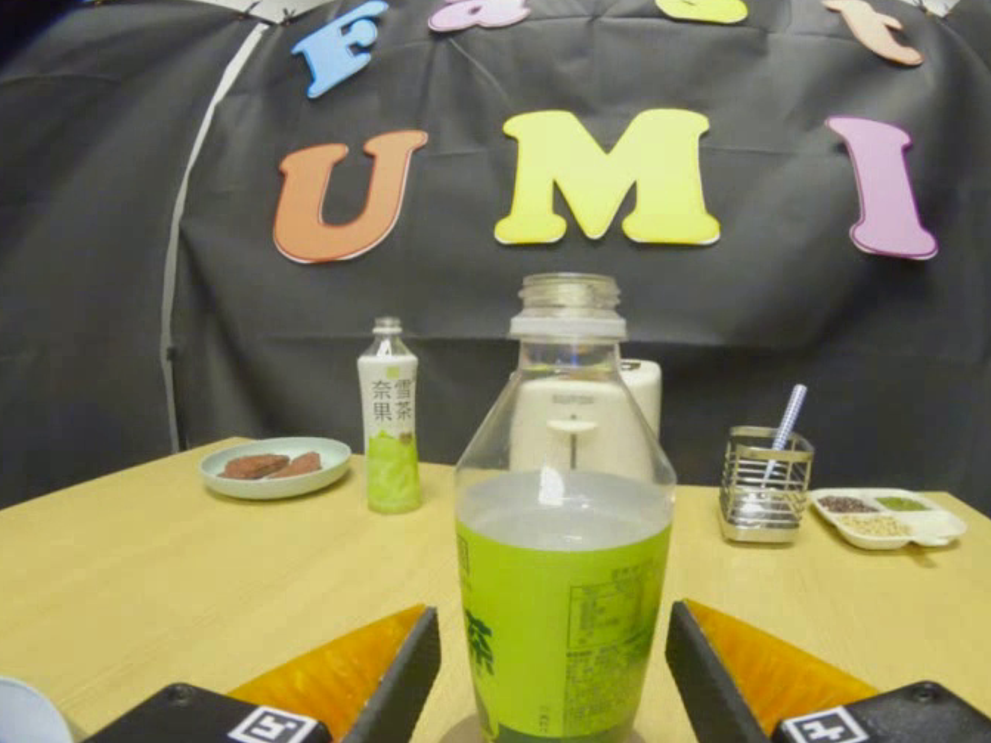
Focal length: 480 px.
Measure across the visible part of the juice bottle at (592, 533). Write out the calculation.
Actual size ≈ 5.7 cm
Endpoints: (457, 533), (668, 533)
Size in pixels = 668 − 457 = 211 px
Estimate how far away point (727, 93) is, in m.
0.56
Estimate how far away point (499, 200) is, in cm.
65.2
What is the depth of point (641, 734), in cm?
18.0
